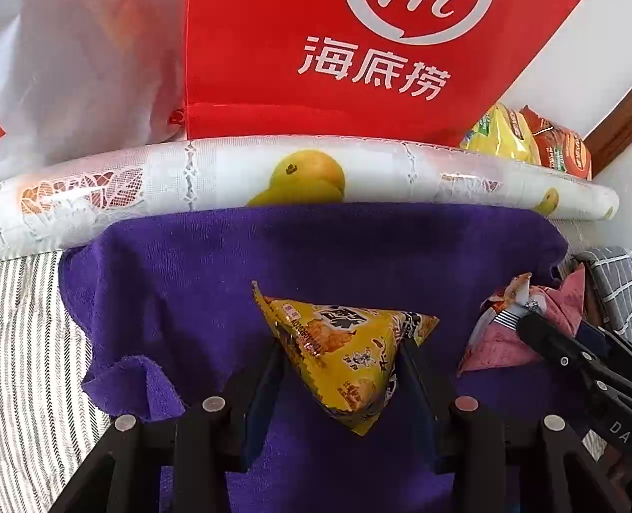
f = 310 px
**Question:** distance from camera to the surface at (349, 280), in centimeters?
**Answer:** 18.5

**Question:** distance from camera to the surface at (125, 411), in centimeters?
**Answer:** 10.1

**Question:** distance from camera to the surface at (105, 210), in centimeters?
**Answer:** 12.4

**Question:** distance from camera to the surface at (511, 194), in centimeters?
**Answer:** 21.0

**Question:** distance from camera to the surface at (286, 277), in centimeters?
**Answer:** 17.1

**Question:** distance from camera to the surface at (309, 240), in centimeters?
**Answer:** 17.3

